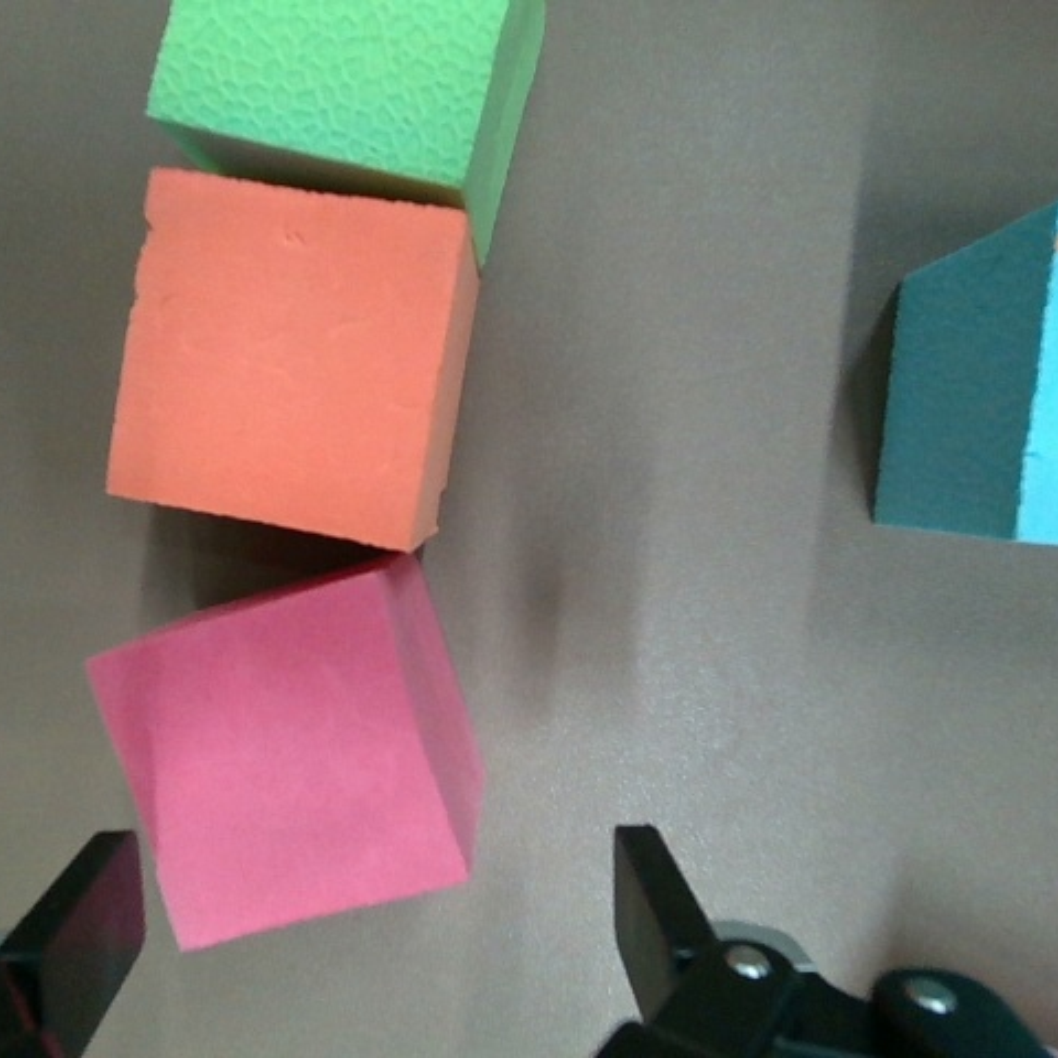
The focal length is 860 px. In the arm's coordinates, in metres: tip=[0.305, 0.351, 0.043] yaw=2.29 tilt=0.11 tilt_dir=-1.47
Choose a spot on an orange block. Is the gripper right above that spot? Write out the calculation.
Orange block: at (289, 389)
Spot straight below the gripper: (378, 842)
Error right in the image ≈ -0.014 m
Error up in the image ≈ 0.086 m
Image right, in the arm's axes = (cos(yaw), sin(yaw)) = (cos(2.29), sin(2.29)) = (-0.659, 0.752)
Image up, in the arm's axes = (-sin(yaw), cos(yaw)) = (-0.752, -0.659)
Move = error right * image right + error up * image up = -0.014 * (-0.659, 0.752) + 0.086 * (-0.752, -0.659) = (-0.055, -0.067) m
New position = tip + move = (0.305, 0.351) + (-0.055, -0.067) = (0.250, 0.284) m
Distance to move = sqrt((-0.055)^2 + (-0.067)^2) = 0.087 m
Lined up (within 0.02 m)? 0.087 >= 0.02, so no
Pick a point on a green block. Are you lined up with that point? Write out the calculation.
Green block: at (342, 89)
Spot straight below the gripper: (378, 842)
Error right in the image ≈ -0.004 m
Error up in the image ≈ 0.139 m
Image right, in the arm's axes = (cos(yaw), sin(yaw)) = (cos(2.29), sin(2.29)) = (-0.659, 0.752)
Image up, in the arm's axes = (-sin(yaw), cos(yaw)) = (-0.752, -0.659)
Move = error right * image right + error up * image up = -0.004 * (-0.659, 0.752) + 0.139 * (-0.752, -0.659) = (-0.102, -0.095) m
New position = tip + move = (0.305, 0.351) + (-0.102, -0.095) = (0.203, 0.256) m
Distance to move = sqrt((-0.102)^2 + (-0.095)^2) = 0.139 m
Lined up (within 0.02 m)? 0.139 >= 0.02, so no
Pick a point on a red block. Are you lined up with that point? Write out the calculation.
Red block: at (289, 750)
Spot straight below the gripper: (378, 842)
Error right in the image ≈ -0.014 m
Error up in the image ≈ 0.022 m
Image right, in the arm's axes = (cos(yaw), sin(yaw)) = (cos(2.29), sin(2.29)) = (-0.659, 0.752)
Image up, in the arm's axes = (-sin(yaw), cos(yaw)) = (-0.752, -0.659)
Move = error right * image right + error up * image up = -0.014 * (-0.659, 0.752) + 0.022 * (-0.752, -0.659) = (-0.007, -0.025) m
New position = tip + move = (0.305, 0.351) + (-0.007, -0.025) = (0.298, 0.326) m
Distance to move = sqrt((-0.007)^2 + (-0.025)^2) = 0.026 m
Lined up (within 0.02 m)? 0.026 >= 0.02, so no
